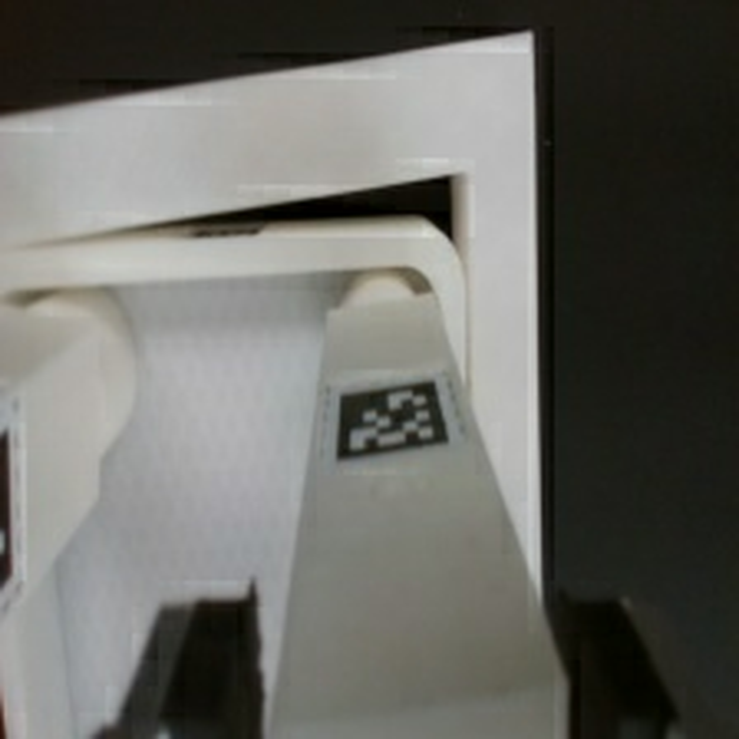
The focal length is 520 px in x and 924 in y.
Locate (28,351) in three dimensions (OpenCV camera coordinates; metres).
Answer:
(-0.090, -0.002, 0.135)

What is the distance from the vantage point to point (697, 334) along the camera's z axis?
0.633 ft

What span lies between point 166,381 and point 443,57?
0.113 meters

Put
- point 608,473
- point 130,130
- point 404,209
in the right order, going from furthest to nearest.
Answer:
point 608,473 > point 404,209 > point 130,130

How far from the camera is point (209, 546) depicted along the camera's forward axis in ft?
0.632

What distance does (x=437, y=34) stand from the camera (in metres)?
0.174

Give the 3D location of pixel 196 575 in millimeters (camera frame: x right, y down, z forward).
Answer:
(-66, 44, 194)

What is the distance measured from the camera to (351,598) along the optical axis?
6.7cm

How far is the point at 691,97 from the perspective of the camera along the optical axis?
182mm

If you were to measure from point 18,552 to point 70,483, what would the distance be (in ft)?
0.075

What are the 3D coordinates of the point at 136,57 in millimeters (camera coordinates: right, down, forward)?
(-78, -57, 172)

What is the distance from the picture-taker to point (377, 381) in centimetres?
11.3

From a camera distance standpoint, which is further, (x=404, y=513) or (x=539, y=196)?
(x=539, y=196)

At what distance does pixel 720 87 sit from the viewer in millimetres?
182

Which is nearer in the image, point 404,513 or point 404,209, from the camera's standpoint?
point 404,513

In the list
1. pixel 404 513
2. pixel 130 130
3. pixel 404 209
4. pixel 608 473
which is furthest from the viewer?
pixel 608 473

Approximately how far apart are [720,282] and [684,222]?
2.0cm

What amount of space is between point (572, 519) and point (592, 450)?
17 millimetres

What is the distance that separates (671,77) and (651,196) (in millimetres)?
23

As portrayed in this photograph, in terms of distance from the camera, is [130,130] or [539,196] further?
[539,196]

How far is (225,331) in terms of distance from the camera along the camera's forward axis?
0.183m

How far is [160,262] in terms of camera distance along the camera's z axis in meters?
0.154

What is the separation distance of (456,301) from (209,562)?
0.351 feet
